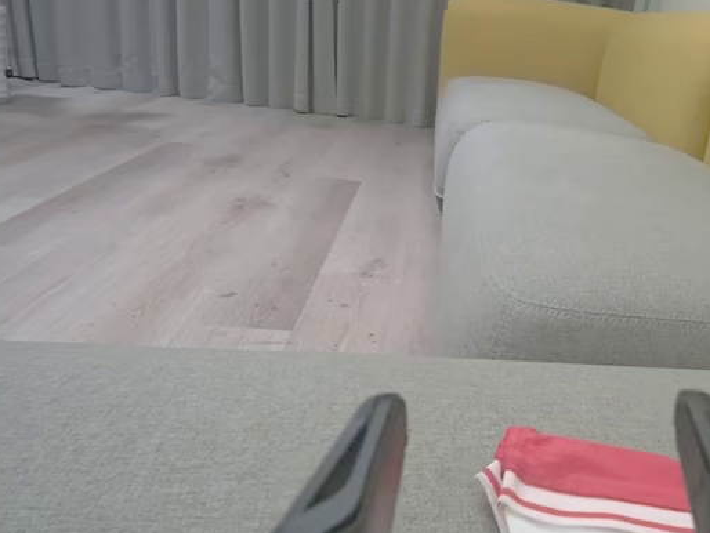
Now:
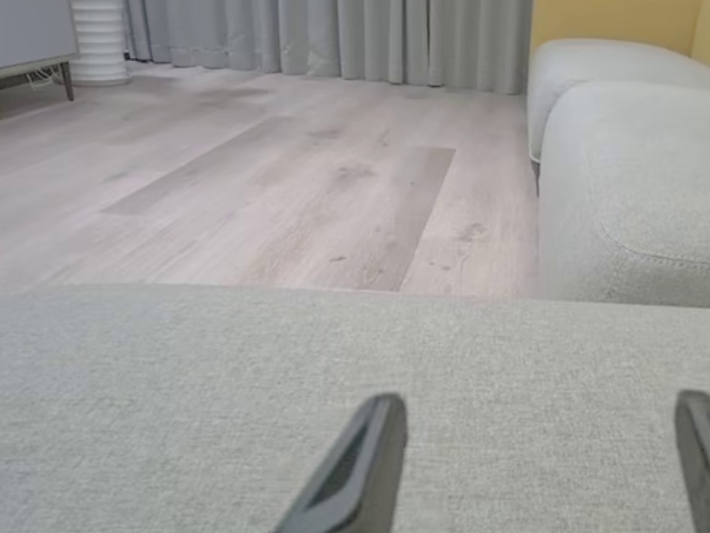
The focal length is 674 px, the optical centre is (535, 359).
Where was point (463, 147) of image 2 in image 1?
[368, 179]
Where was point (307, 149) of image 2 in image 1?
[202, 178]
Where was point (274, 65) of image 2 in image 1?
[171, 88]
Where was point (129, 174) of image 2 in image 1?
[1, 201]
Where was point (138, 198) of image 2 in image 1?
[10, 227]
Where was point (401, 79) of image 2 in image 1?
[306, 107]
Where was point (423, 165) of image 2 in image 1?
[325, 197]
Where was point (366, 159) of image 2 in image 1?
[265, 189]
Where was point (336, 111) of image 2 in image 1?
[236, 138]
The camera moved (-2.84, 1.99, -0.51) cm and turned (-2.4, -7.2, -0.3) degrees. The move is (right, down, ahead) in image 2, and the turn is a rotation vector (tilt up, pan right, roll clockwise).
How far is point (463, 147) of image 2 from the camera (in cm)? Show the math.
In image 1: (368, 179)
Lens distortion: small
Corrected for the turn = (368, 179) rotated by (2.4, 7.2, 0.3) degrees = (455, 152)
Disparity in x = 455 − 463 = -8 px, too small to triangulate
Depth ≈ 237.2 cm
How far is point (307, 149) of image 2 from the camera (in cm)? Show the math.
In image 1: (202, 178)
Lens distortion: small
Corrected for the turn = (202, 178) rotated by (2.4, 7.2, 0.3) degrees = (299, 156)
Disparity in x = 299 − 307 = -8 px, too small to triangulate
Depth ≈ 214.2 cm
